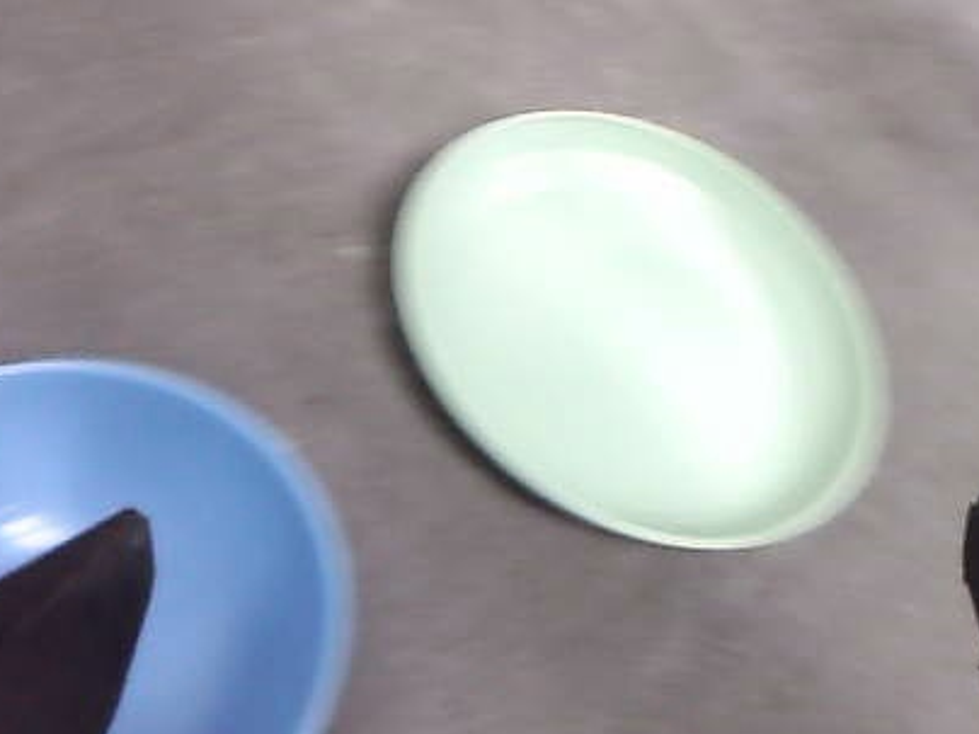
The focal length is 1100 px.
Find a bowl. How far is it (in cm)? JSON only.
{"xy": [212, 592], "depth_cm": 32.0}
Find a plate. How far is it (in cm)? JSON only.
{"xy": [640, 323], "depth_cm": 45.9}
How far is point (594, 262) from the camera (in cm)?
47.1
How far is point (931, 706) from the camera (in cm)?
40.4
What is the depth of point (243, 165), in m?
0.438
